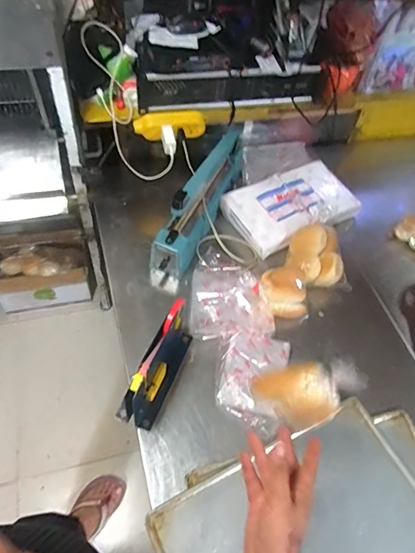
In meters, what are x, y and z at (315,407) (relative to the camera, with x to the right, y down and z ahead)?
(0.151, 0.183, 0.582)

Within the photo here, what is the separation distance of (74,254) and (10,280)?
247 millimetres

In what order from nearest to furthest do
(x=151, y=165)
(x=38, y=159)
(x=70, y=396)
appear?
(x=38, y=159)
(x=151, y=165)
(x=70, y=396)

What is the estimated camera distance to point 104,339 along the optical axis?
5.200ft

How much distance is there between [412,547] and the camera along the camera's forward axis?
666 mm

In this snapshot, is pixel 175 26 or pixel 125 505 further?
pixel 125 505

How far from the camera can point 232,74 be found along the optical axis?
933 mm

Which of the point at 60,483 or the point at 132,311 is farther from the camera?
the point at 60,483

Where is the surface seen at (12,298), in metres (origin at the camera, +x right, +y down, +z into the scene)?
(-0.737, 0.083, 1.573)

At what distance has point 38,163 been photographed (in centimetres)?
103.2

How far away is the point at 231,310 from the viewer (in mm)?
897

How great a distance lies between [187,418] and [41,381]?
0.915 metres

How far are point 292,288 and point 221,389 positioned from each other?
258 millimetres

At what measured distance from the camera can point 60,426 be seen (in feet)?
4.641

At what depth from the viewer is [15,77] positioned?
103.9cm

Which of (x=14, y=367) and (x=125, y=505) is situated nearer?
(x=125, y=505)

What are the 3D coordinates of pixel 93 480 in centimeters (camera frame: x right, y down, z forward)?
(-35.4, 63.7, 129.9)

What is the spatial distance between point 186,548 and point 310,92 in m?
0.985

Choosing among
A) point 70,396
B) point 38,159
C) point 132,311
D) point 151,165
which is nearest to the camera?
point 132,311

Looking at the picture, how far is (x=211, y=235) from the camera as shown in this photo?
40.27 inches

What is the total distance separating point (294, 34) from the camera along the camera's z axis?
950mm

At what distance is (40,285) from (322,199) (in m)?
1.067

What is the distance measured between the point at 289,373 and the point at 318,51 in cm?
78.0
